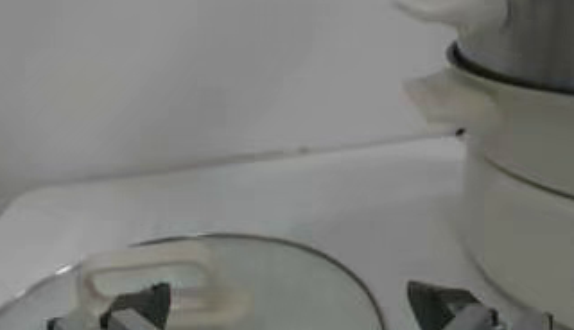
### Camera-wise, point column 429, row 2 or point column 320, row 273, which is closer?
point column 429, row 2

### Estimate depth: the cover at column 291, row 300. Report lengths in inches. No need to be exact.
16 inches

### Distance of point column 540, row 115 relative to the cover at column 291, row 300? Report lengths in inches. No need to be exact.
8 inches

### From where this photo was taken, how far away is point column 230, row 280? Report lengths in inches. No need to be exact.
17 inches

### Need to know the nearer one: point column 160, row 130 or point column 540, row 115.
point column 540, row 115

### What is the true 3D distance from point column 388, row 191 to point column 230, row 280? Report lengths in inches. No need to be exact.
8 inches

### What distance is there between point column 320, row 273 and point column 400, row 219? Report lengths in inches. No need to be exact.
4 inches

